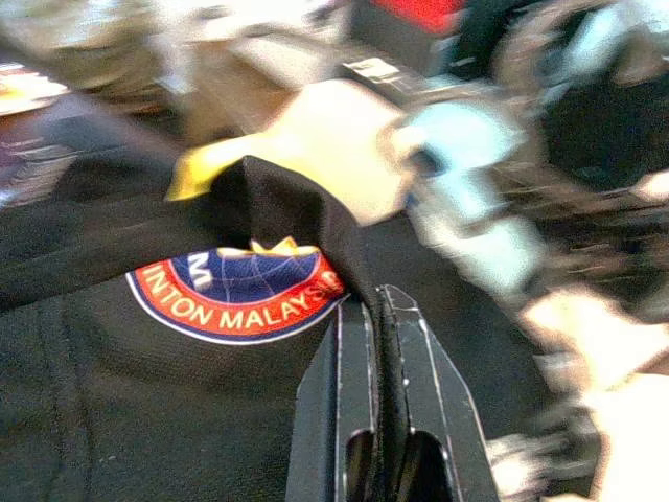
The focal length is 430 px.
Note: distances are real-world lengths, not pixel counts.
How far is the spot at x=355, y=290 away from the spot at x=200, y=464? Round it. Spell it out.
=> six centimetres
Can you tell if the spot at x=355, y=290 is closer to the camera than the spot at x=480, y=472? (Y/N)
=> N
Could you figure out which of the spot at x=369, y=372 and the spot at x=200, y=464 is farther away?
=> the spot at x=200, y=464
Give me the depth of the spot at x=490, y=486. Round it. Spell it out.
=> six centimetres
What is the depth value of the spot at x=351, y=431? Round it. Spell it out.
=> seven centimetres
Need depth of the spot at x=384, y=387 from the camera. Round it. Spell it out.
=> eight centimetres
